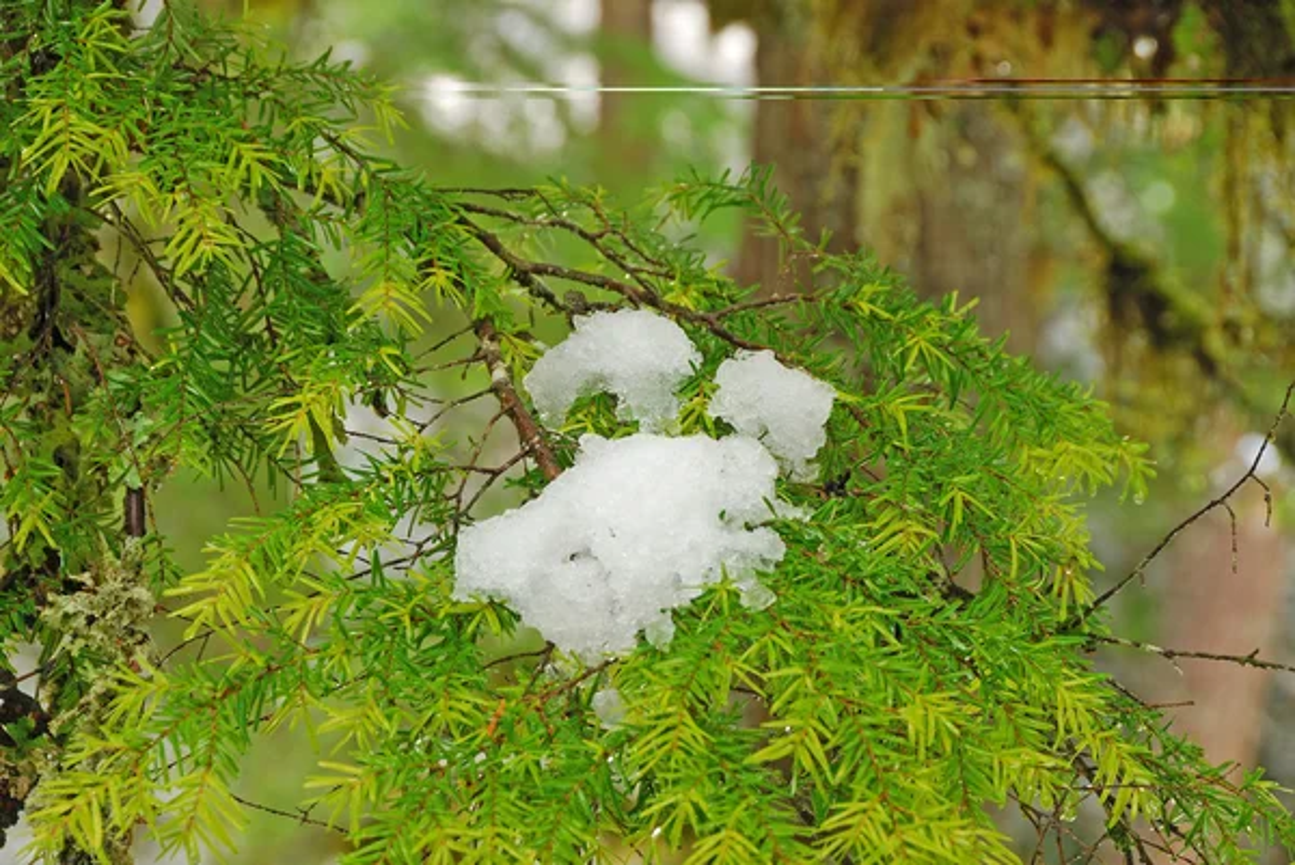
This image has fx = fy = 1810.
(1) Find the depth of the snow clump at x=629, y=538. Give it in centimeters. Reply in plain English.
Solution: The distance between the lens and the snow clump at x=629, y=538 is 62.7 cm.
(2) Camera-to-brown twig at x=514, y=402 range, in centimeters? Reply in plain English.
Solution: The camera sees the brown twig at x=514, y=402 at a depth of 67.5 cm.
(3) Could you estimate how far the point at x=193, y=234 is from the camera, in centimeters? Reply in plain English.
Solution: From the lens, the point at x=193, y=234 is about 69.4 cm away.
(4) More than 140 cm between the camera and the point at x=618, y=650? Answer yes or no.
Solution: No
